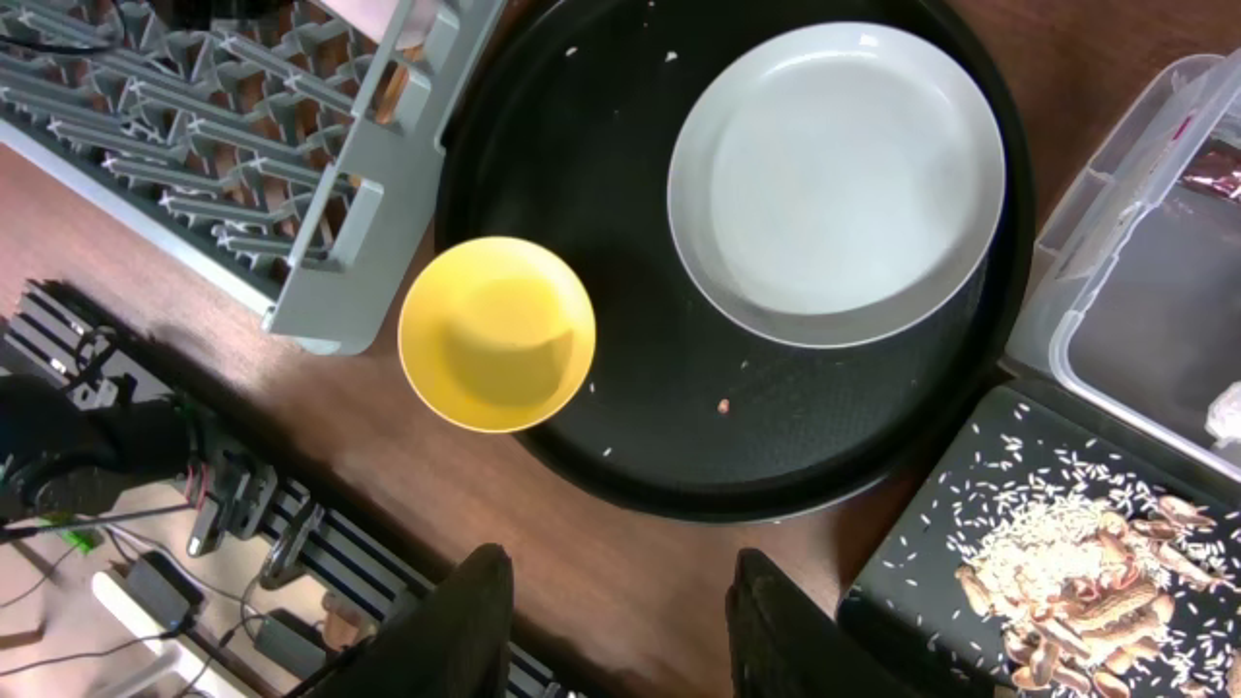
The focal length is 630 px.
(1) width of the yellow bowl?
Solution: Maybe 4.8in.
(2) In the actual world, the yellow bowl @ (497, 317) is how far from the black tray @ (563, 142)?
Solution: It comes to 5.0in.
